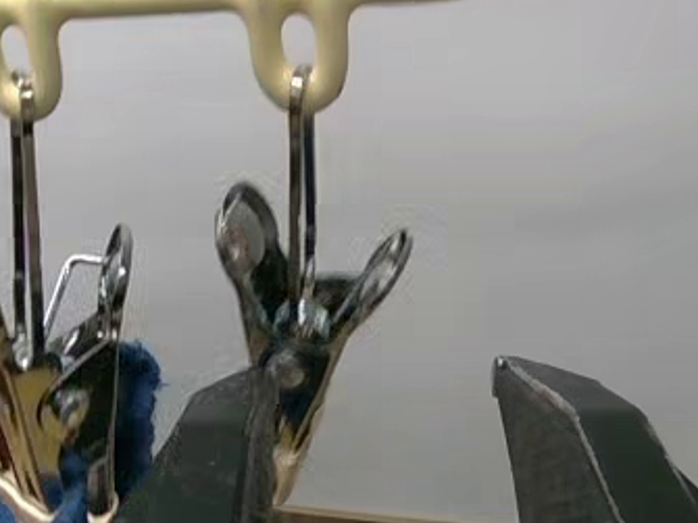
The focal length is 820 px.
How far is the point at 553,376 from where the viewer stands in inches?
3.69

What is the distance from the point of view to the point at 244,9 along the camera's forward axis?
0.460 ft

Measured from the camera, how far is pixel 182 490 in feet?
0.240

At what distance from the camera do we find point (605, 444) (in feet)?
0.253

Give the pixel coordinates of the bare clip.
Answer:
[305,317]
